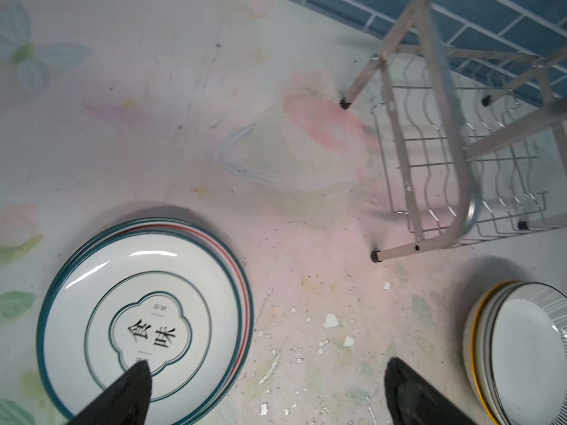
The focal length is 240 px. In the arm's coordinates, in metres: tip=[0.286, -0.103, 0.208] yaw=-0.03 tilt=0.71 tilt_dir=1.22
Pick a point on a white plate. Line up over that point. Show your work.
White plate: pixel (111, 288)
Going straight down, the gripper lands at: (226, 309)
Error right in the picture ≈ -0.117 m
Error up in the picture ≈ 0.023 m
Picture right, in the arm's axes = (cos(yaw), sin(yaw)) = (cos(-0.03), sin(-0.03)) = (1.000, -0.030)
Picture up, in the arm's axes = (-sin(yaw), cos(yaw)) = (0.030, 1.000)
Move = error right * picture right + error up * picture up = -0.117 * (1.000, -0.030) + 0.023 * (0.030, 1.000) = (-0.116, 0.027) m
New position = tip + move = (0.286, -0.103) + (-0.116, 0.027) = (0.170, -0.076) m
Length of the move = sqrt((-0.116)^2 + 0.027^2) = 0.119 m
Lined up before moving (within 0.02 m)? 0.119 >= 0.02, so no
